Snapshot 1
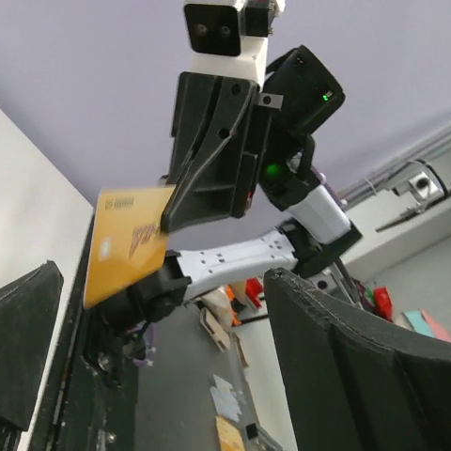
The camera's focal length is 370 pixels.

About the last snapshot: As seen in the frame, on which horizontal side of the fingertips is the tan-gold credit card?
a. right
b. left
b. left
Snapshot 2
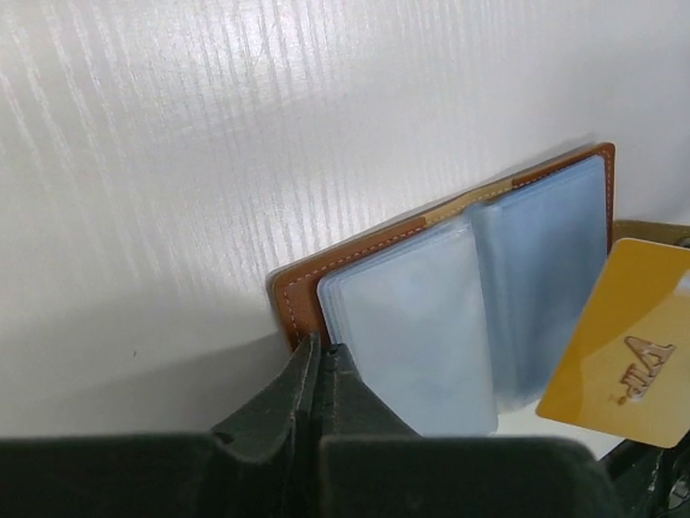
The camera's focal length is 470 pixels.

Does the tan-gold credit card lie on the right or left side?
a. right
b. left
a. right
